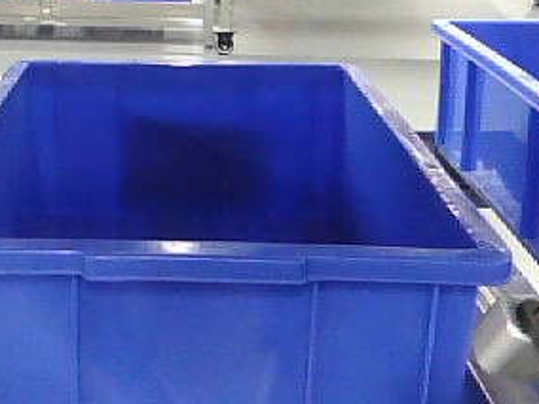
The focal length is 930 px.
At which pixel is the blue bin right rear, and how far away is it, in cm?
(522, 120), 94.0 cm
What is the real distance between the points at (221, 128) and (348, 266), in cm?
46.7
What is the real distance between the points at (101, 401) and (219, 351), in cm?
7.7
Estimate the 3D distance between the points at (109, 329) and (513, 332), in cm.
26.2
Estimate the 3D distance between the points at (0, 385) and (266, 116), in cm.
48.3
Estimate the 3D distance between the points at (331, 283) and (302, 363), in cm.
5.5
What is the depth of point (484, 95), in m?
1.03
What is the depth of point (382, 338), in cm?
54.1
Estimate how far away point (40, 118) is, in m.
0.97
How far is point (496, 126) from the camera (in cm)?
100.2
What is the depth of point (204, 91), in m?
0.96
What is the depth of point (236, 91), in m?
0.96
